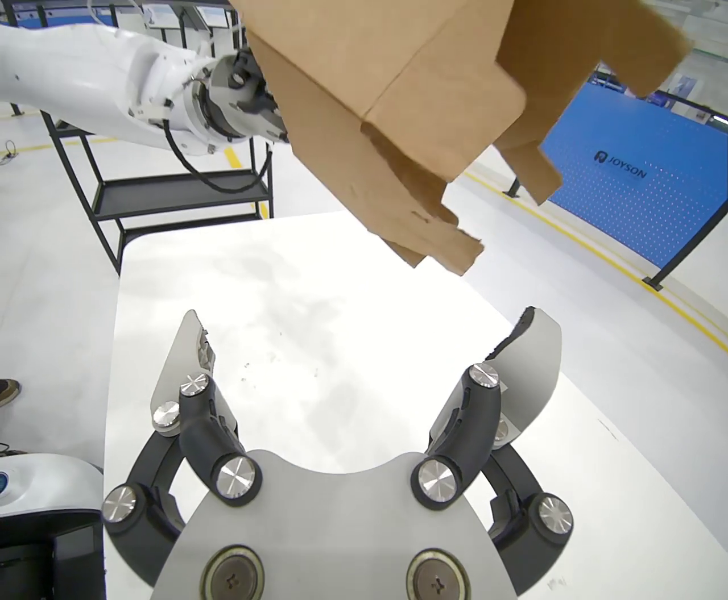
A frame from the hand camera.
Query: Tell me how far into the scene pixel (487, 436) sits, measured from the camera.
Result: 66 mm
Query: How far from the camera would you say pixel (592, 123) is?
Result: 2008 mm
Query: Pixel (326, 199) — depth?
Result: 2103 mm
Query: Say the depth of pixel (525, 253).
Result: 1990 mm
